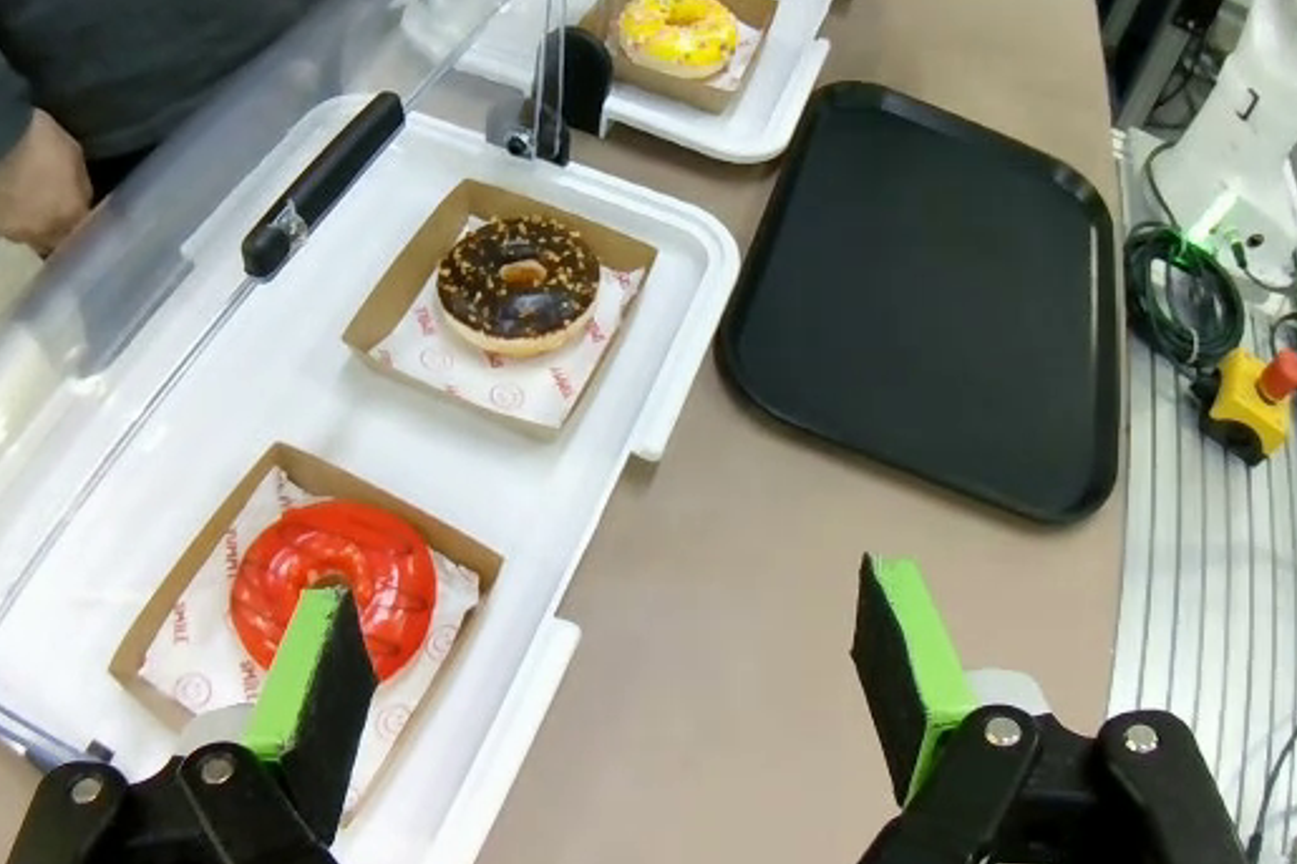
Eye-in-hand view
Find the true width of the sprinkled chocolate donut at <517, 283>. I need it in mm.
Approximately 90 mm.
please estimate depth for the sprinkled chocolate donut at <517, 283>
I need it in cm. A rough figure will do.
Around 52 cm.
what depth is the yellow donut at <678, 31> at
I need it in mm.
Roughly 680 mm from the viewpoint.
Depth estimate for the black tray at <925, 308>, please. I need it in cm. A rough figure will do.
The depth is 57 cm.
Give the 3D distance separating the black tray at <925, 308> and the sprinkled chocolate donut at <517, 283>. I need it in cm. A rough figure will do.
It's about 27 cm.
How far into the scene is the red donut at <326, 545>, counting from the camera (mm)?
I'd say 398 mm.
